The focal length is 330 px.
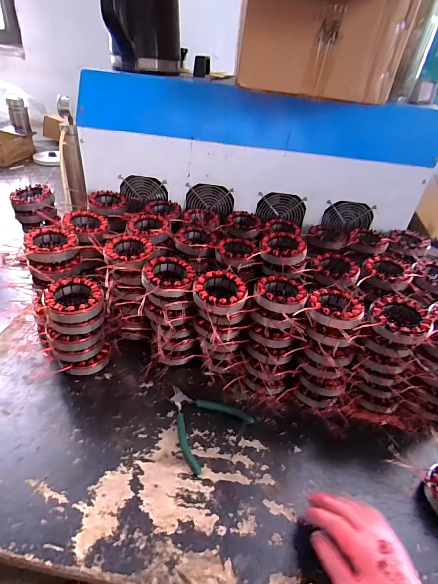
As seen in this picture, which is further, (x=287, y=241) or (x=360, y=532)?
(x=287, y=241)

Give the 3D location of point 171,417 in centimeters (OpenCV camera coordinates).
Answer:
(-7.7, 20.4, 53.5)

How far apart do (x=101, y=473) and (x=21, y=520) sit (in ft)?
0.317

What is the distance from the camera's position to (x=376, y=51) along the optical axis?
1.726 feet

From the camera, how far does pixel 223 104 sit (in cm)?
68.2

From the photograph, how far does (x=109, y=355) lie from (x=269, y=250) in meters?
0.354

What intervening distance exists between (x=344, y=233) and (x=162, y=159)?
1.425ft

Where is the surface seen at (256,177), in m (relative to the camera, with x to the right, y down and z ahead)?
(0.085, -0.257, 0.738)

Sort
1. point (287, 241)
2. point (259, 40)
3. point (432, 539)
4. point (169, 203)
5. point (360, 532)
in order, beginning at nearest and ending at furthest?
1. point (360, 532)
2. point (432, 539)
3. point (259, 40)
4. point (287, 241)
5. point (169, 203)

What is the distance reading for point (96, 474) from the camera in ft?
1.472

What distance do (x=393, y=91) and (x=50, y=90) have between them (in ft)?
6.511

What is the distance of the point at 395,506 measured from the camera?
0.453 m

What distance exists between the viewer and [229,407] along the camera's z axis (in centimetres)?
55.2

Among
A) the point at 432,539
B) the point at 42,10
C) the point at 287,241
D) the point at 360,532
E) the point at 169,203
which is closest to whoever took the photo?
the point at 360,532

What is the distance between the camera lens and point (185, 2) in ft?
4.010

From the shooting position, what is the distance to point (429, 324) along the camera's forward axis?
0.490 metres

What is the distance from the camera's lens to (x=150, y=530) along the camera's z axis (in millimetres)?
402

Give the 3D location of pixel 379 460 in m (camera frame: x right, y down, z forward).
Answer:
(0.237, 0.248, 0.486)

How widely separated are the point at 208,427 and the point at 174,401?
0.230 feet

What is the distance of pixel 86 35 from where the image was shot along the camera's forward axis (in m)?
1.792

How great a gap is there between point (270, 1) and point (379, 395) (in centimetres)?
63.8

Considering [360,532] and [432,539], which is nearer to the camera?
[360,532]

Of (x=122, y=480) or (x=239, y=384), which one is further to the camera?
(x=239, y=384)
